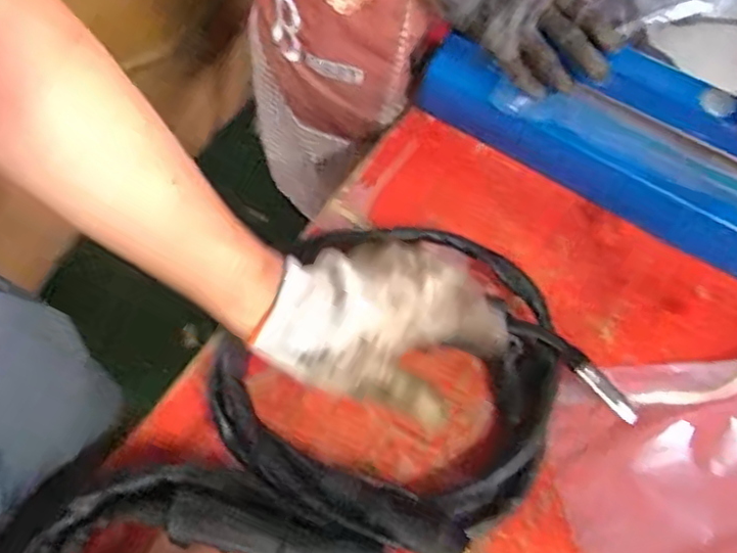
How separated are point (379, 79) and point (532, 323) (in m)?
0.28

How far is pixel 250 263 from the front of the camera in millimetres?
422

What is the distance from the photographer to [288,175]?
0.87 metres

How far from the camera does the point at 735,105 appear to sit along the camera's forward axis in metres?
0.52

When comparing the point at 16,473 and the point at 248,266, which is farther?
the point at 16,473

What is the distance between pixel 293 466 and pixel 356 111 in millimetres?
356

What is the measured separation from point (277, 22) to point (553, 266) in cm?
35.2

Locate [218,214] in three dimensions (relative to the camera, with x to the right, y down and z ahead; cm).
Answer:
(-9.1, -3.8, 41.9)

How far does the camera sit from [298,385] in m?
0.58

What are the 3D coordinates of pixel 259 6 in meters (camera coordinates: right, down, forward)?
(-0.108, -0.265, 0.676)

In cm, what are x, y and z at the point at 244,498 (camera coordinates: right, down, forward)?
(-9.1, 16.4, 50.6)

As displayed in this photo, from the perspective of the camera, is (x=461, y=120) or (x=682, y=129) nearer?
(x=682, y=129)

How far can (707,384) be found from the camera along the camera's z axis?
0.56m

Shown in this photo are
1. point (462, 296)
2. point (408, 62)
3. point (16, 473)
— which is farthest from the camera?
point (408, 62)

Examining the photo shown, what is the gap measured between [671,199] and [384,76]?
28.4cm

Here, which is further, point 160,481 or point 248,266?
point 160,481

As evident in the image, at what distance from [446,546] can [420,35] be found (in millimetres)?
432

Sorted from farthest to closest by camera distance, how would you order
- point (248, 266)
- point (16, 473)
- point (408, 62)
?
point (408, 62)
point (16, 473)
point (248, 266)

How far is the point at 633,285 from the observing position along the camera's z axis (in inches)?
24.39

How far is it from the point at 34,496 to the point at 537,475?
38.5 cm

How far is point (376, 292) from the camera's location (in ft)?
1.42

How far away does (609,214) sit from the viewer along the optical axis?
65.1 centimetres

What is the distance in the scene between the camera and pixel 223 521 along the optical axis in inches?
19.48
